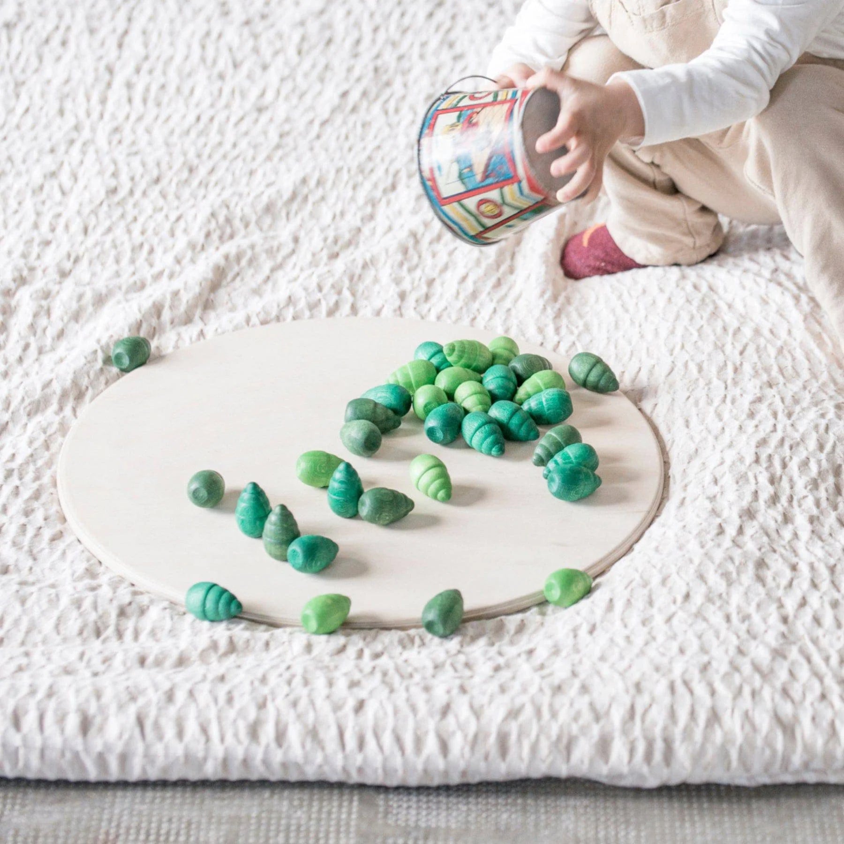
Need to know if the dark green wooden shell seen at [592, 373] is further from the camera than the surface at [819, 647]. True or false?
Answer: True
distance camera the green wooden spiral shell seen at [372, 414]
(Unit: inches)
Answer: 34.1 inches or so.
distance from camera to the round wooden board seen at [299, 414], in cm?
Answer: I'd estimate 90.2 centimetres.
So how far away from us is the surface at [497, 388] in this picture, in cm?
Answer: Approximately 89.1 centimetres.
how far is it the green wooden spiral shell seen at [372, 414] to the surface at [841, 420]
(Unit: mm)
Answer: It comes to 258 millimetres.
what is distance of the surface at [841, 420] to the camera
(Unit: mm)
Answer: Somewhere near 867 millimetres.
